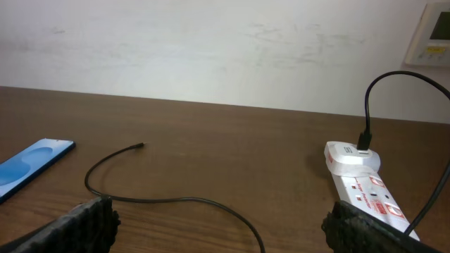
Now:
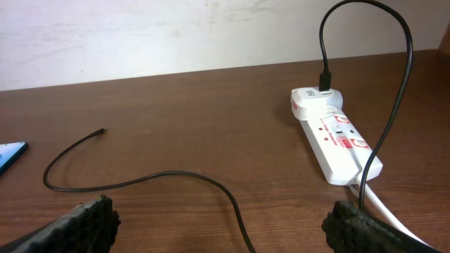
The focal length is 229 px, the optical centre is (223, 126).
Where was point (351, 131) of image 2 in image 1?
[386, 196]
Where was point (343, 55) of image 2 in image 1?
[381, 115]
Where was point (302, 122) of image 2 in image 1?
[335, 176]
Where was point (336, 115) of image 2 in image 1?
[371, 177]
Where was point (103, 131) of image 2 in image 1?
[143, 145]
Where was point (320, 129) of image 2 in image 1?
[354, 187]
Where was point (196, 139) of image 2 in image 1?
[227, 172]
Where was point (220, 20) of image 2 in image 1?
[267, 64]
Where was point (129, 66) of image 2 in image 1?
[174, 90]
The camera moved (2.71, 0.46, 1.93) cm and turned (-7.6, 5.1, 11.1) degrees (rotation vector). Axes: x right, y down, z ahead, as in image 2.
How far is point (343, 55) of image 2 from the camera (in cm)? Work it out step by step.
Same point in image 1: (381, 115)
Lens distortion: small
With the camera's turn undone = (381, 115) rotated by (7.6, -5.1, -11.1) degrees = (348, 58)
Shift in x = 348 − 343 = 5 px, too small to triangulate
Depth ≈ 59.4 cm
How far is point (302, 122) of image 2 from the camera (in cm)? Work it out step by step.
Same point in image 1: (335, 176)
Lens distortion: small
With the camera's turn undone = (335, 176) rotated by (7.6, -5.1, -11.1) degrees = (314, 124)
Shift in x = 314 − 302 = 12 px
Pixels from centre = 314 − 223 = 91 px
Depth = (focal length × move right − pixels from centre × move ahead) ÷ shift = (229 × 2.71 − 91 × 1.93) ÷ 12 = (620.59 − 175.63) ÷ 12 = 444.96 ÷ 12 = 37.1 cm
